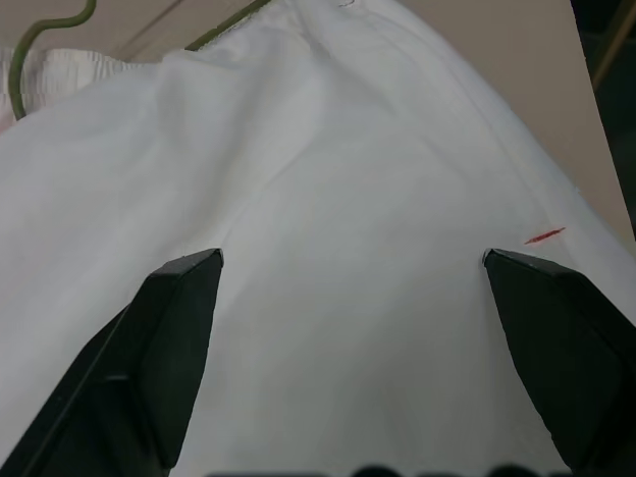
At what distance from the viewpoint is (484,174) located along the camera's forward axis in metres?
0.125

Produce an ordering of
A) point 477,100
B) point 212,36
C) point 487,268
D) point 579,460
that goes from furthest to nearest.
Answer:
point 212,36 > point 477,100 > point 487,268 > point 579,460

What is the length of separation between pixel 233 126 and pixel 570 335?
0.129 m

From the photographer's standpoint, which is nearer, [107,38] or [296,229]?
[296,229]

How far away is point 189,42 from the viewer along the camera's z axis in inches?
8.89

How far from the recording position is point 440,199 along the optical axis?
0.401ft

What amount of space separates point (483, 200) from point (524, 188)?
0.014m

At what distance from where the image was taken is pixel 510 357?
0.095 meters

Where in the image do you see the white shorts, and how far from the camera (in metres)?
(326, 221), 0.125 metres

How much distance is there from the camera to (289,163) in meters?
0.144

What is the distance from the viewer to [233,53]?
0.193 meters

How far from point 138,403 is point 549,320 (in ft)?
0.247

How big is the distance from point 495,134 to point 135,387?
0.127 m

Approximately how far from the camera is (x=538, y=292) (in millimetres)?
81

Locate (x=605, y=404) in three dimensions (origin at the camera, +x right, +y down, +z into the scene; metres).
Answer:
(0.046, 0.027, 0.063)

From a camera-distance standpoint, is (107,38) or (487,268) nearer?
(487,268)

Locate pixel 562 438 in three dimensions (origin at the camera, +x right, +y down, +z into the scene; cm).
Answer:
(4.5, 3.7, 7.2)

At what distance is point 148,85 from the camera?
0.171 meters
